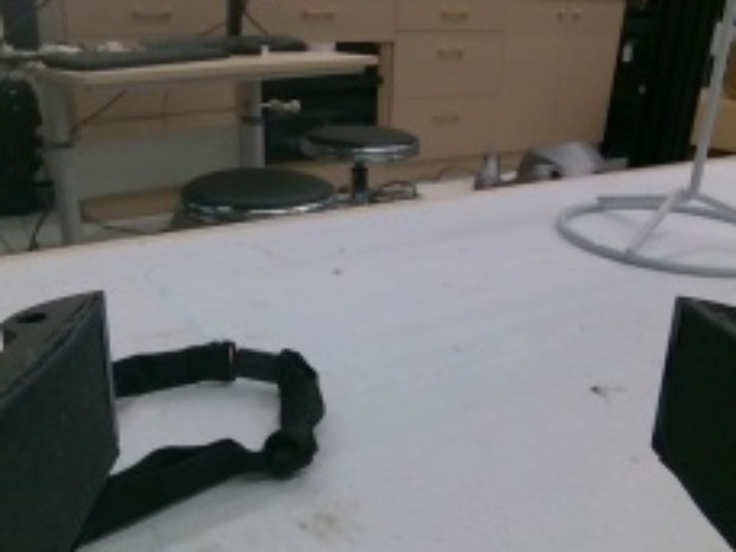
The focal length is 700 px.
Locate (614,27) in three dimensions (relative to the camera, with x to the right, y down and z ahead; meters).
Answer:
(1.213, -1.228, 3.598)

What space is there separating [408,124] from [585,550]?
115.90 inches

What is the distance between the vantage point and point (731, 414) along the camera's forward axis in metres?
0.09

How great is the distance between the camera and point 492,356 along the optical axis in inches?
11.50

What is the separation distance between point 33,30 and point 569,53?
2579 millimetres

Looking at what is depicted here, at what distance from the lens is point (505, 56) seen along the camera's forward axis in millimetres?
3204

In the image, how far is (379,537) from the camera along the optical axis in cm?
18.8

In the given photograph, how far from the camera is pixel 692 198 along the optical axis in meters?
0.50

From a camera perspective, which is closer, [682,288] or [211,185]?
[682,288]

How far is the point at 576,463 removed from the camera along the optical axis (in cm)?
22.5

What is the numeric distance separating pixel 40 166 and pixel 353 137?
124.4cm

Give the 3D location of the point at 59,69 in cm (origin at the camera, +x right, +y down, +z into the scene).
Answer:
(-60.8, -40.7, 135.0)

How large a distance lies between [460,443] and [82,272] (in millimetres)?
230

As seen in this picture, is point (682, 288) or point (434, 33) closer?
point (682, 288)

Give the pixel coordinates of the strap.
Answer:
(221, 424)

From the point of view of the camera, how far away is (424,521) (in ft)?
0.64

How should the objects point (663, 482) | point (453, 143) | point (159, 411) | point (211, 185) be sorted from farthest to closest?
point (453, 143) > point (211, 185) > point (159, 411) > point (663, 482)

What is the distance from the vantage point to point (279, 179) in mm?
1473
